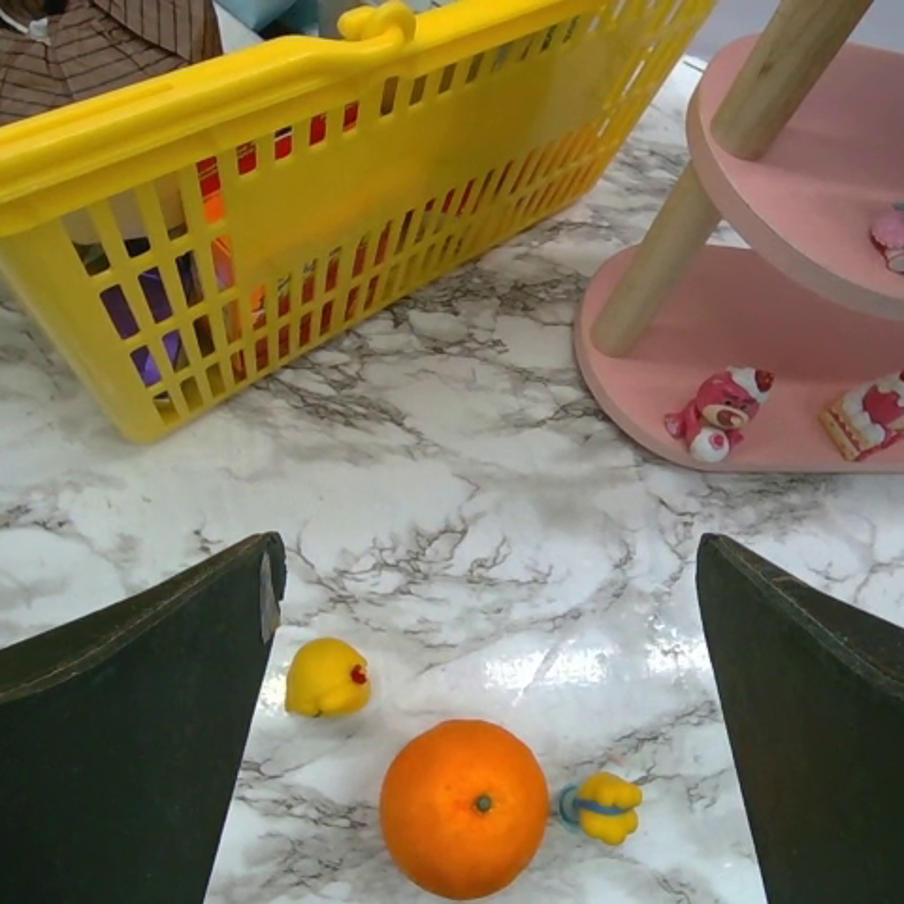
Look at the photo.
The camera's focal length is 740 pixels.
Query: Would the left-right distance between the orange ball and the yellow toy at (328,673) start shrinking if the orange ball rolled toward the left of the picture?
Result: yes
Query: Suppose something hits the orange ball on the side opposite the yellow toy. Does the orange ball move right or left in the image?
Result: left
